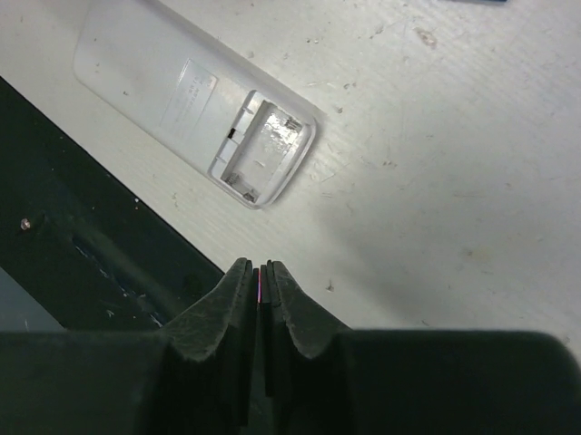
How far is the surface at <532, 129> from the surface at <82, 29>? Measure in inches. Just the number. 9.2
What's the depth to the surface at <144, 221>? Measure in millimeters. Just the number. 238
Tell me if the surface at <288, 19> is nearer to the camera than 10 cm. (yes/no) No.
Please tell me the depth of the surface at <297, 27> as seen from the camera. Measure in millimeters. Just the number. 180
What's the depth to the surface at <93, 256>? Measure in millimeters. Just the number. 257
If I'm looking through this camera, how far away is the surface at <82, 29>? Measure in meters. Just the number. 0.214
